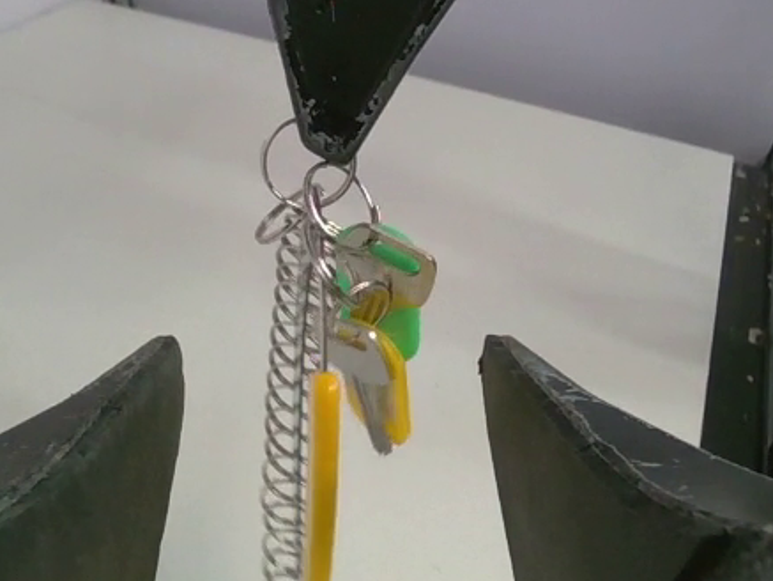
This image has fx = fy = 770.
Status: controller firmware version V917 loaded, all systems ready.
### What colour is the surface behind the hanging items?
White

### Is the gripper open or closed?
The gripper is open, with its fingers spread apart.

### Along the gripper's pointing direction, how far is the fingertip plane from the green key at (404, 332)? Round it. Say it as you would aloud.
two centimetres

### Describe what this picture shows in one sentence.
A bunch of keys with green and yellow covers hangs by metal rings from a dark pointed tip, along with a metal spiral coil, above a white surface.

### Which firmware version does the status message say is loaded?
V917

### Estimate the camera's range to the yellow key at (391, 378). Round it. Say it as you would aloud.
seventeen centimetres

